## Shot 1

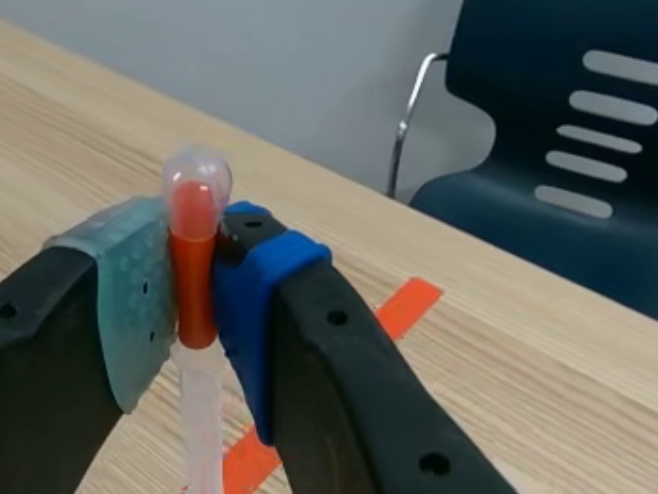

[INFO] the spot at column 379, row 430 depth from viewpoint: 0.071 metres.
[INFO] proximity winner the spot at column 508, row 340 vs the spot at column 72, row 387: The spot at column 72, row 387.
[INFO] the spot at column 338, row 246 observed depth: 0.441 metres.
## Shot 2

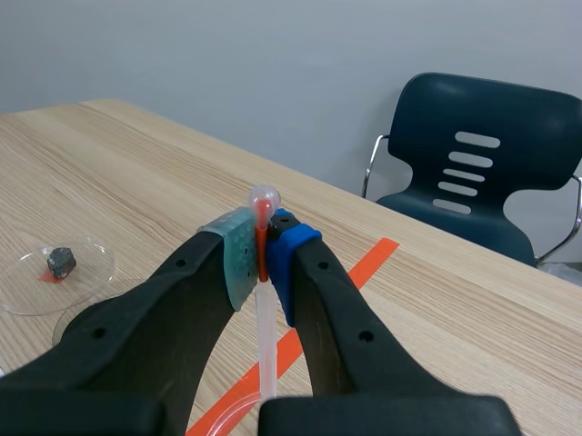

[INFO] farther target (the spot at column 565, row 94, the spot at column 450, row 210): The spot at column 450, row 210.
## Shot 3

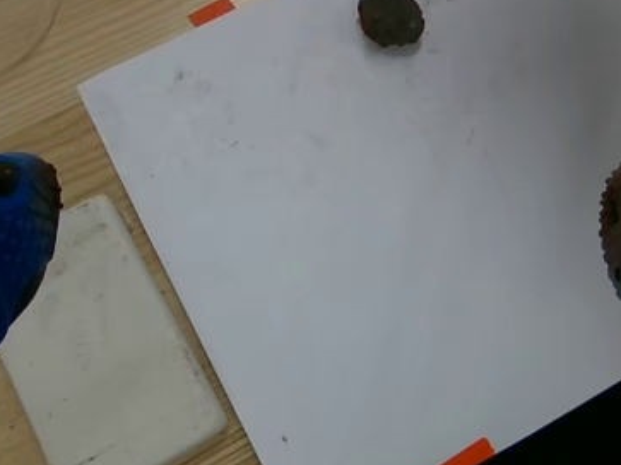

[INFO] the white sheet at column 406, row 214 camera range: 0.272 metres.
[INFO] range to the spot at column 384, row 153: 0.277 metres.
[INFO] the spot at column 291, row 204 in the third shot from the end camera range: 0.469 metres.
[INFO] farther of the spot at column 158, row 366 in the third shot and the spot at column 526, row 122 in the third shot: The spot at column 526, row 122 in the third shot.
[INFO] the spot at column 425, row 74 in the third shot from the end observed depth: 1.036 metres.
